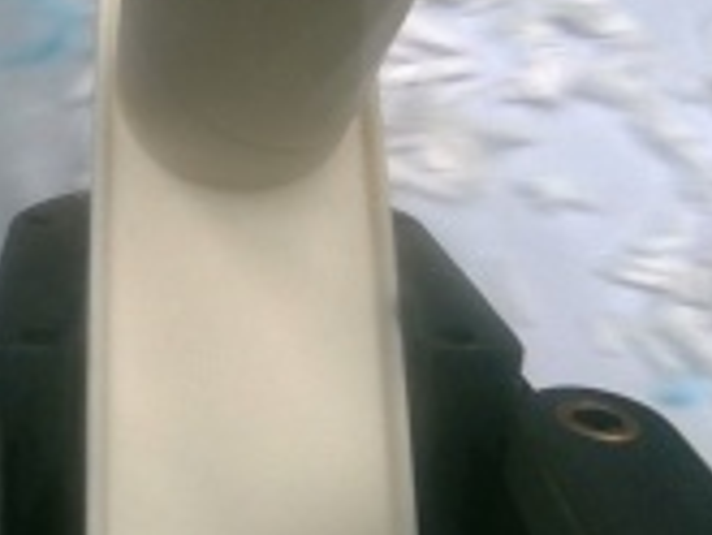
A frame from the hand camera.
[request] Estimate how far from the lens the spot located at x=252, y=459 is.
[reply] About 7.8 cm
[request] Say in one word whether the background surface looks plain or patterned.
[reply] Patterned
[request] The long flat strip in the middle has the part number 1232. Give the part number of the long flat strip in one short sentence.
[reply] The part number of the long flat strip is 1232.
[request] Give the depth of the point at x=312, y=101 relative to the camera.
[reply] About 8.7 cm
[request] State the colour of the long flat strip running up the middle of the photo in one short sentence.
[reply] The long flat strip is cream.
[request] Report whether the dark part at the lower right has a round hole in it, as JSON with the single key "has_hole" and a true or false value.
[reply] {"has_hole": true}
